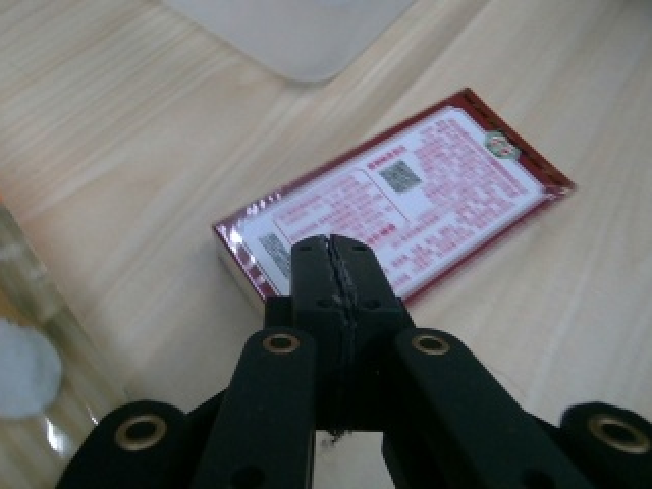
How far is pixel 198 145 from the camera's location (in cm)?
18.5

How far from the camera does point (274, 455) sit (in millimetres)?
50

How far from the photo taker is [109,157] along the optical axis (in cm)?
17.6

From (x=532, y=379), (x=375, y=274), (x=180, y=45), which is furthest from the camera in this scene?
(x=180, y=45)

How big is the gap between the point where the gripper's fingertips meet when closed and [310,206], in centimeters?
4.3

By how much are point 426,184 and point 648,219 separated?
107mm

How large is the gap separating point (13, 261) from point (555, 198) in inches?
7.24

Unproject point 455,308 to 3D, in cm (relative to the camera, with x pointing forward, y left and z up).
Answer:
(16.9, -4.8, -2.4)

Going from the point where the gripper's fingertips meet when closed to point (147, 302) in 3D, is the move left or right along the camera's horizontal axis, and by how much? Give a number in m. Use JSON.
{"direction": "left", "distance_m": 0.064}

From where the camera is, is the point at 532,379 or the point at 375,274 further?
the point at 532,379

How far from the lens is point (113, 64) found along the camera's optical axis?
0.198 metres

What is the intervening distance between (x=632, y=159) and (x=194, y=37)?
213 mm

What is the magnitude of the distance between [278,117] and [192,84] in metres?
0.043

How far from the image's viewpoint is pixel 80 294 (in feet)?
0.495

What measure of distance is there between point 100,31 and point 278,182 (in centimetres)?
12.0

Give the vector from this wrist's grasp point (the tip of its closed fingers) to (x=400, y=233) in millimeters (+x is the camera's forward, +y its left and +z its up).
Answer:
(38, -25, 11)

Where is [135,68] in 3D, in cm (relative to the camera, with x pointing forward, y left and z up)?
(19.8, 8.9, 8.2)

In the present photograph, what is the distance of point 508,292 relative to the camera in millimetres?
175

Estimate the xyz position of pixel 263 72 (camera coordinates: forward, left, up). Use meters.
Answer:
(0.206, 0.030, 0.081)

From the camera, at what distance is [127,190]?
17.1 cm

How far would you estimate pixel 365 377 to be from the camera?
8.1 cm

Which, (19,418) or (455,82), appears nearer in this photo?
(19,418)

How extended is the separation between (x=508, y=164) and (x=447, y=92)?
63mm

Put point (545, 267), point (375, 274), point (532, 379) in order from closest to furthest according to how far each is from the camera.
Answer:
point (375, 274) → point (532, 379) → point (545, 267)

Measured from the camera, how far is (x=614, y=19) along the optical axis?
0.256 m

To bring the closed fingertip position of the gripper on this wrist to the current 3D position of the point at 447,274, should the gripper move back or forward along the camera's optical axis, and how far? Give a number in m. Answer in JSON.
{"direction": "forward", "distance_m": 0.035}
